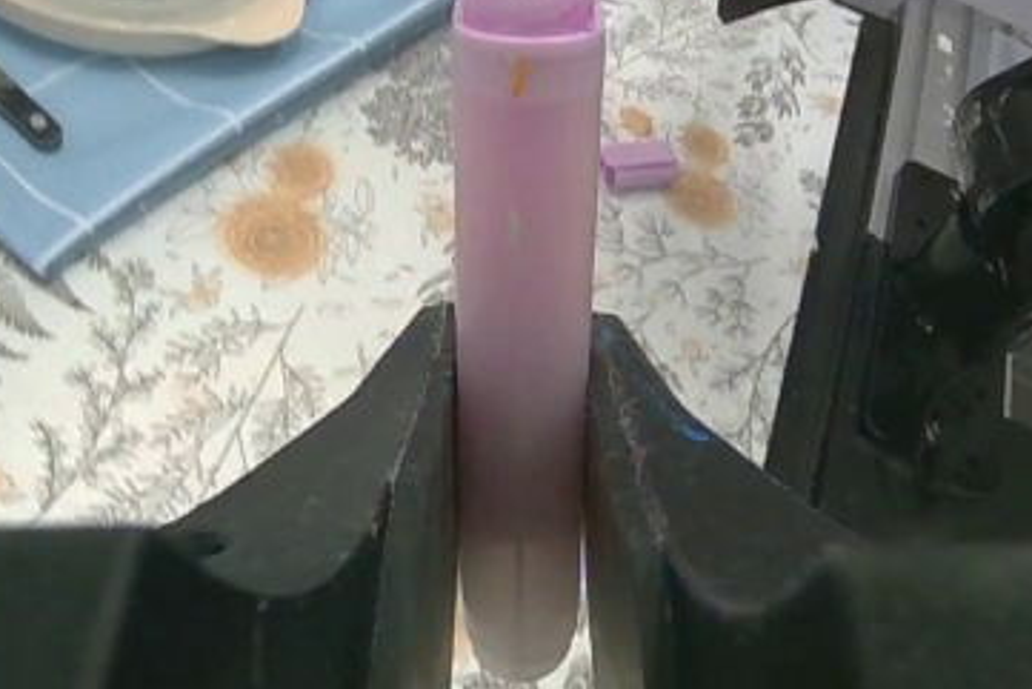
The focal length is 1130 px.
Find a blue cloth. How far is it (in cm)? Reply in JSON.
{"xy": [150, 124], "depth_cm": 49.7}
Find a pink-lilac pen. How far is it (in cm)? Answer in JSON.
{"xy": [527, 15], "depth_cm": 9.9}
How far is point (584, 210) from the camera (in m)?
0.109
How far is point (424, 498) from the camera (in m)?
0.087
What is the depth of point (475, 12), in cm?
10.0
